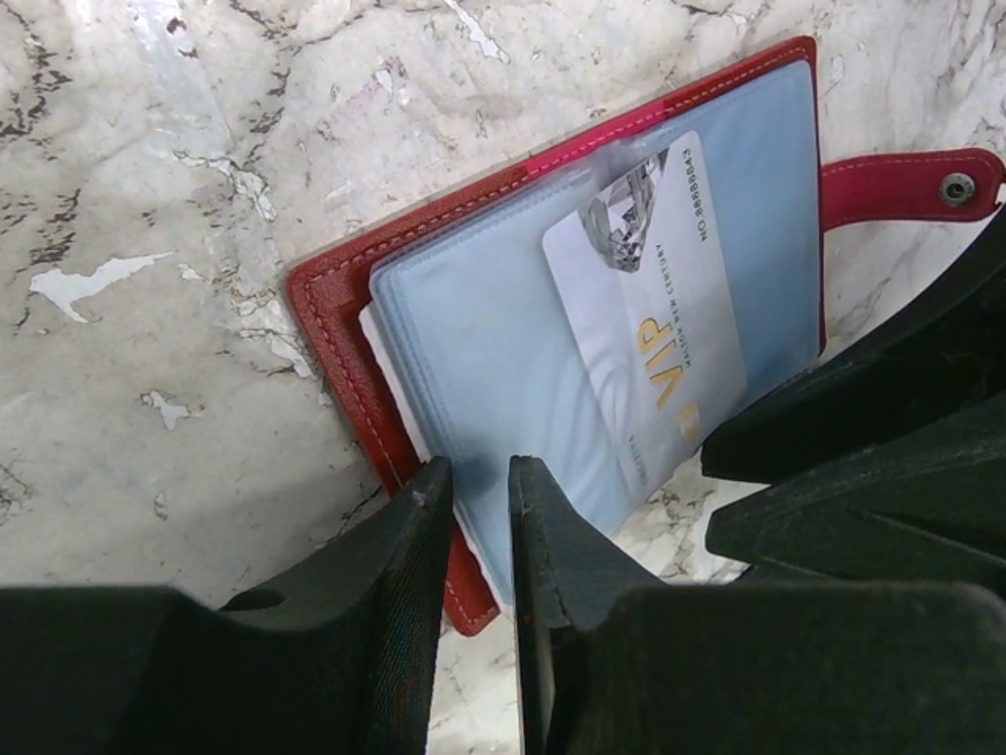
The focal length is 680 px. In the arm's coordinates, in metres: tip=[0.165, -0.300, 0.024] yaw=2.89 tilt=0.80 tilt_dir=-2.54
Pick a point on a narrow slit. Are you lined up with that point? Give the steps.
Narrow slit: pixel (478, 472)
Going straight down, the gripper lands at: (467, 462)
Gap right in the picture: about 0.004 m
Gap up in the picture: about -0.003 m
Picture right, in the arm's axes = (cos(yaw), sin(yaw)) = (cos(2.89), sin(2.89)) = (-0.969, 0.249)
Picture up, in the arm's axes = (-sin(yaw), cos(yaw)) = (-0.249, -0.969)
Move = gap right * picture right + gap up * picture up = 0.004 * (-0.969, 0.249) + (-0.003) * (-0.249, -0.969) = (-0.003, 0.004) m
Target = tip + move = (0.165, -0.300) + (-0.003, 0.004) = (0.162, -0.296) m
Distance to move = sqrt((-0.003)^2 + 0.004^2) = 0.005 m
Lined up (within 0.02 m)? 0.005 < 0.02, so yes
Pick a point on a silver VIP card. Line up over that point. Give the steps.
Silver VIP card: pixel (643, 315)
Going straight down, the gripper lands at: (467, 462)
Gap right in the picture: about 0.053 m
Gap up in the picture: about 0.027 m
Picture right, in the arm's axes = (cos(yaw), sin(yaw)) = (cos(2.89), sin(2.89)) = (-0.969, 0.249)
Picture up, in the arm's axes = (-sin(yaw), cos(yaw)) = (-0.249, -0.969)
Move = gap right * picture right + gap up * picture up = 0.053 * (-0.969, 0.249) + 0.027 * (-0.249, -0.969) = (-0.058, -0.013) m
Target = tip + move = (0.165, -0.300) + (-0.058, -0.013) = (0.107, -0.313) m
Distance to move = sqrt((-0.058)^2 + (-0.013)^2) = 0.059 m
Lined up before the move (within 0.02 m)? 0.059 >= 0.02, so no
